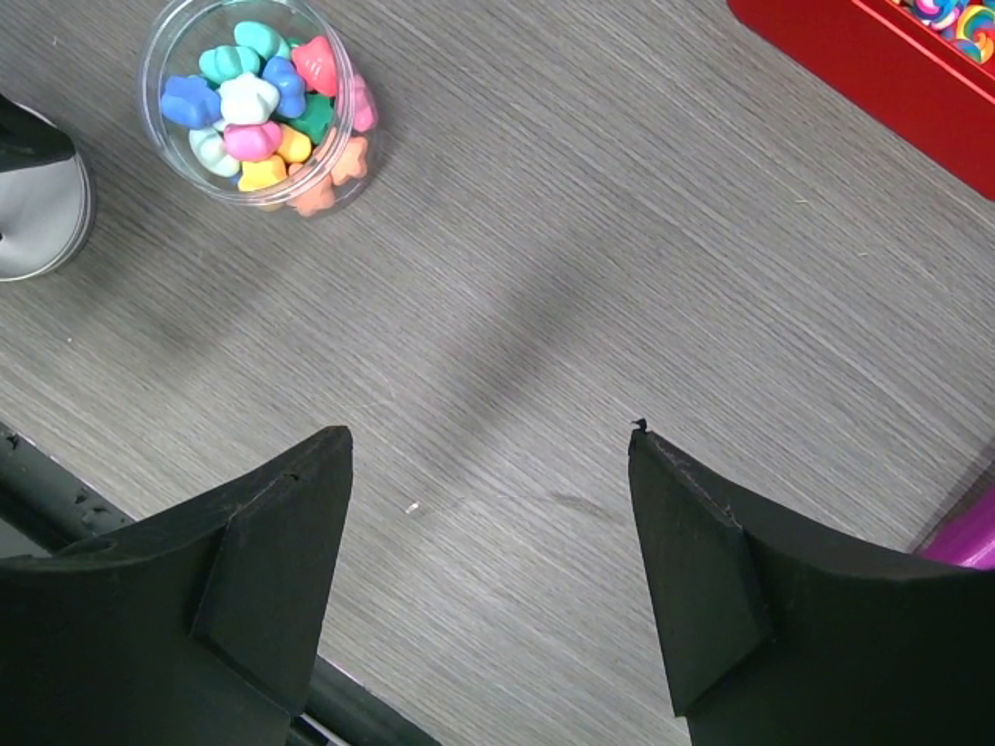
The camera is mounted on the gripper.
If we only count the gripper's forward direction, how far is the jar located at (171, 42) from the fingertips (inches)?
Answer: around 6.7 in
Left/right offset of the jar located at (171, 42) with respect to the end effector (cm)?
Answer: 12.8 cm left
